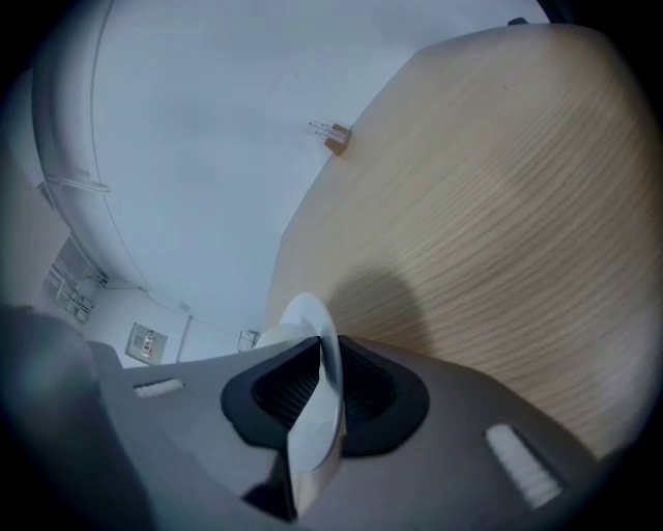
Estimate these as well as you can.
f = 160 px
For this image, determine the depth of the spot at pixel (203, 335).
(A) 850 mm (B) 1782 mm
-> B
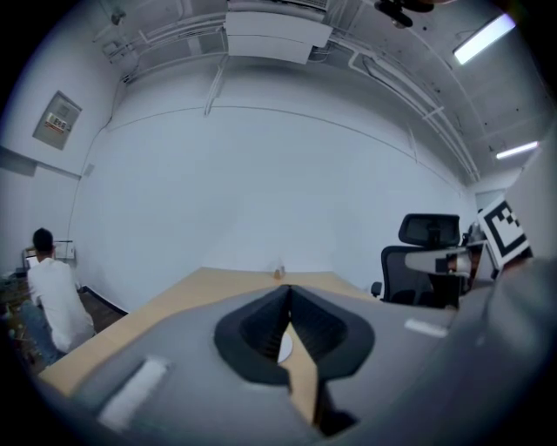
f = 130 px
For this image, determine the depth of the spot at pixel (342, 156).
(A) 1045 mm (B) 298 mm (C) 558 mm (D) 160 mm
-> A
